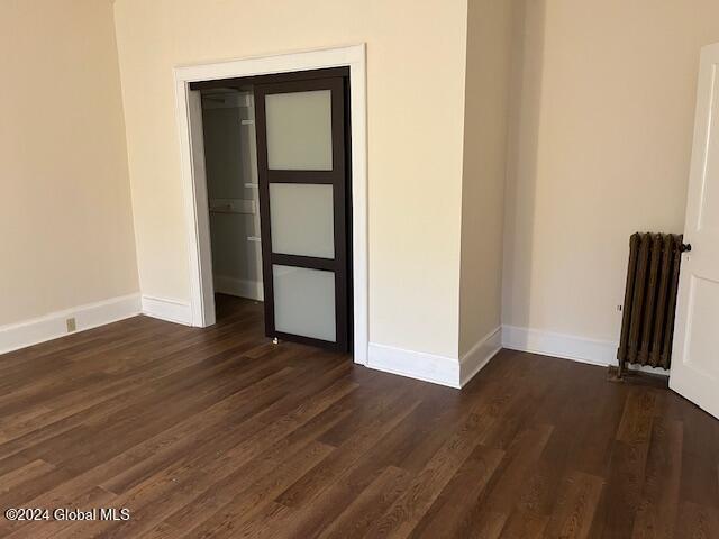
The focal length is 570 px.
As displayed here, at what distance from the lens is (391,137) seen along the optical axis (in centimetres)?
365

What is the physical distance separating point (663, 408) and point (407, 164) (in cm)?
213

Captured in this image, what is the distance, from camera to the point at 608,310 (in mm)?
3949

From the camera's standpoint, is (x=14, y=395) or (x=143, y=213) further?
(x=143, y=213)

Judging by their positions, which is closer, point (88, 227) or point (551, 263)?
point (551, 263)

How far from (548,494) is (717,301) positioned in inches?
61.2

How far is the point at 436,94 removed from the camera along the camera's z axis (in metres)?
3.42

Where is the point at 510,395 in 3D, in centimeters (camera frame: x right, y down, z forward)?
(95, 79, 355)

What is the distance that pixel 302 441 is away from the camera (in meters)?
3.01

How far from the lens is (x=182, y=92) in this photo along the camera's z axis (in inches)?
181

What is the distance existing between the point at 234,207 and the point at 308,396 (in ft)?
9.61

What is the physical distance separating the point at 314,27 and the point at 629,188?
7.78 ft

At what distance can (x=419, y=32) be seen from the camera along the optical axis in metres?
3.43

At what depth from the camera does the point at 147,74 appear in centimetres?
482

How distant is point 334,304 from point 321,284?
184 mm

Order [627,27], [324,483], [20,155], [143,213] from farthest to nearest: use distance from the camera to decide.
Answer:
[143,213], [20,155], [627,27], [324,483]

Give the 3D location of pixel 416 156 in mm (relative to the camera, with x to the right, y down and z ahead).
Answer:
(359, -714, 3574)

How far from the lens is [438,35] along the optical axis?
3359 millimetres

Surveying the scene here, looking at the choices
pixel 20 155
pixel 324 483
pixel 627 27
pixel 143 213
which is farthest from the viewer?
pixel 143 213

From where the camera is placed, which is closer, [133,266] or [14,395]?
[14,395]

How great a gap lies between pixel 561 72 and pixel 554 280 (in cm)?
144

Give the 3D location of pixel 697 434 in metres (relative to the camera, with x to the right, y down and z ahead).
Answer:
(1.82, 0.89, 3.04)

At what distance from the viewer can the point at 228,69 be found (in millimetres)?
4293
